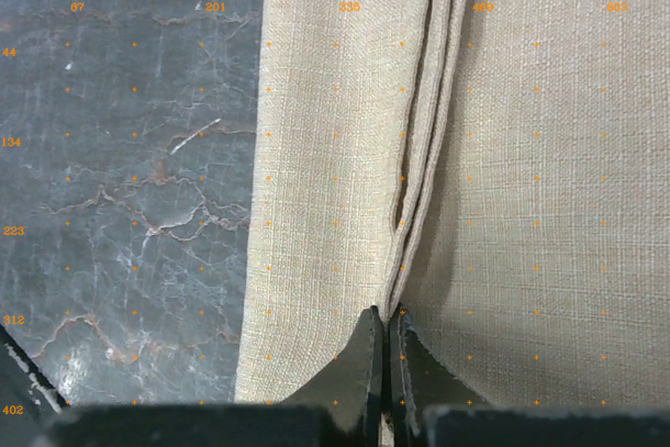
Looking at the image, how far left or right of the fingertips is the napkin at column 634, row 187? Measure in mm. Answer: right 64 millimeters
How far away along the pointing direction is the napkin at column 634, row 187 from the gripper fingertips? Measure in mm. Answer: about 12 millimeters
